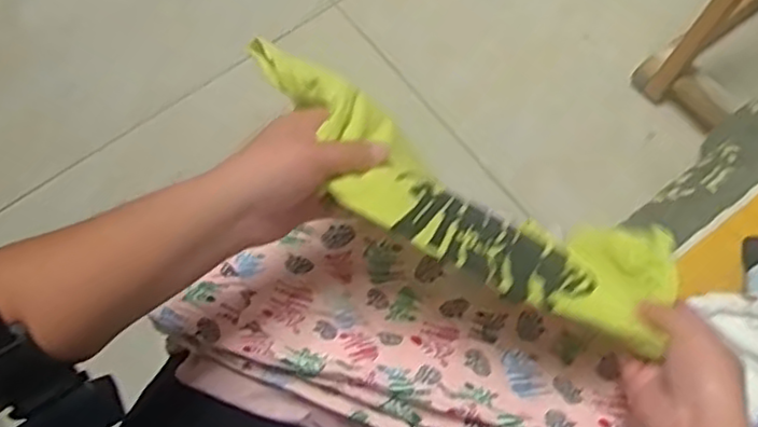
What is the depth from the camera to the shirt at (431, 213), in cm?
50.1
